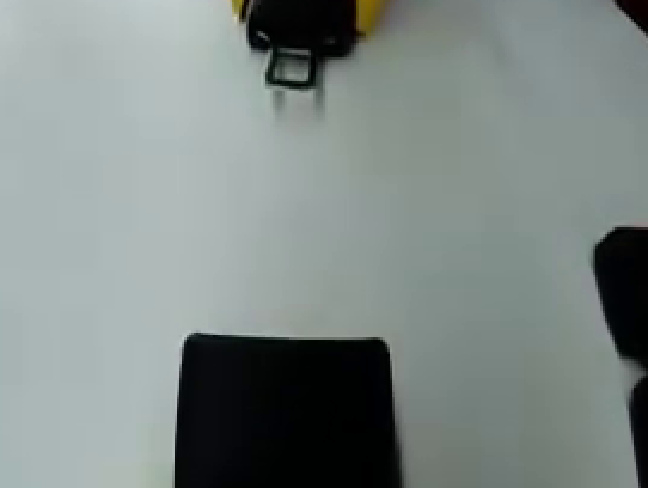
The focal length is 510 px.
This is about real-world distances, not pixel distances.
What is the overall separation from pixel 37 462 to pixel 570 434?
6.37 inches

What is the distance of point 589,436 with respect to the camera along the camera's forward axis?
0.14 m

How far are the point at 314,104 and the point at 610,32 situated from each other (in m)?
0.24

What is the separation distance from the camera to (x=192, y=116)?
0.20 m

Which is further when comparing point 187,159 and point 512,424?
point 187,159

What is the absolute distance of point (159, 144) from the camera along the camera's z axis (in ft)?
0.63

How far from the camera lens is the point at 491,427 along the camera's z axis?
0.453 ft

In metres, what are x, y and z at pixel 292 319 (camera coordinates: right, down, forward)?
(-0.009, 0.023, 0.153)

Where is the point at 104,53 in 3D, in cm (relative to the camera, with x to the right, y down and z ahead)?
(-10.9, -9.8, 22.6)

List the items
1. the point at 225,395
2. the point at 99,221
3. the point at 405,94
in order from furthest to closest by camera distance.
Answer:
the point at 405,94 > the point at 99,221 > the point at 225,395

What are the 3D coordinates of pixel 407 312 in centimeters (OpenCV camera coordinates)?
(2.7, 2.1, 15.7)

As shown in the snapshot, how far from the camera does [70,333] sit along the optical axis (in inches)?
5.63

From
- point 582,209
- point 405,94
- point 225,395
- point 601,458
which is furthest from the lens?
point 405,94

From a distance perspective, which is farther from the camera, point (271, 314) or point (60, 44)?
point (60, 44)

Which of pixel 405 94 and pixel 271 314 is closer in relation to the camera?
pixel 271 314

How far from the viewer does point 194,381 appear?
0.355 ft

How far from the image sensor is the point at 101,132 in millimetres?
194

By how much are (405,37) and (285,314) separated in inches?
6.69

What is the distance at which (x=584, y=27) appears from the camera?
287 mm

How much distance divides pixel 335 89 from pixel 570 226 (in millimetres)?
115

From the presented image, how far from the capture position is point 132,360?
0.14 meters

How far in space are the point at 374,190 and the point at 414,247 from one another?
28 mm

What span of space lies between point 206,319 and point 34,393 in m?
0.06
